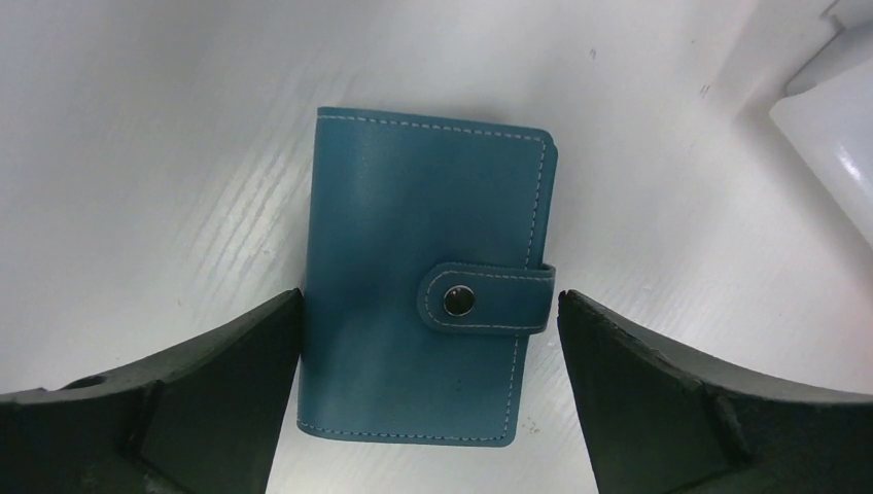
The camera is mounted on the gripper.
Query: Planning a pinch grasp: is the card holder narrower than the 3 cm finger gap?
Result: No.
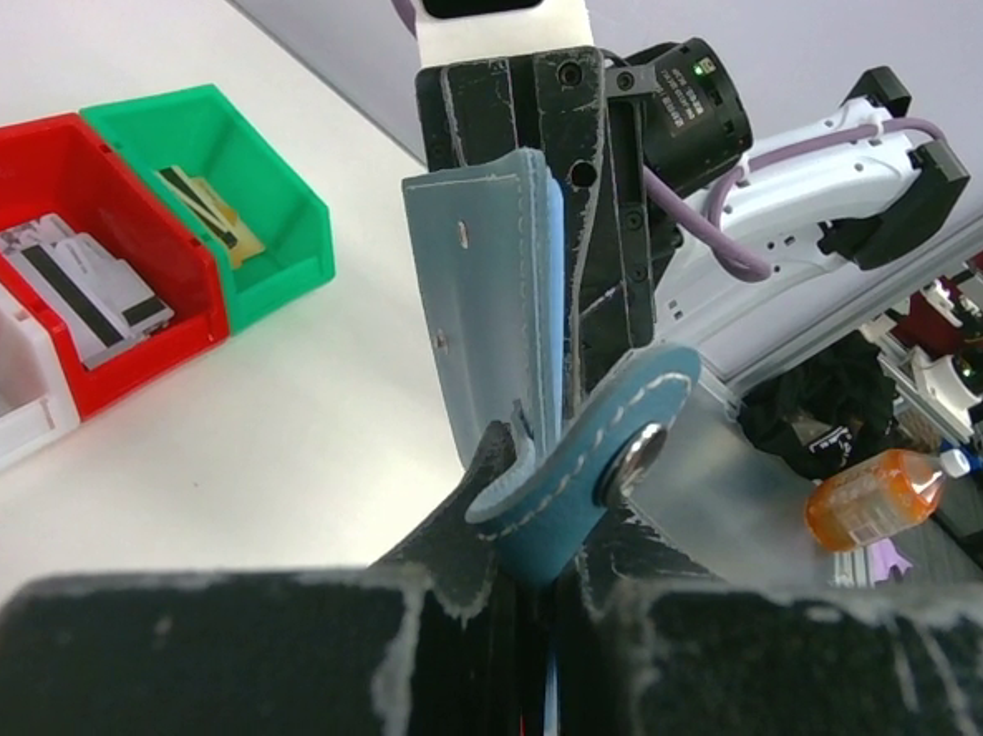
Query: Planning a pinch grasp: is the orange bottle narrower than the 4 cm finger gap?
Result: No.
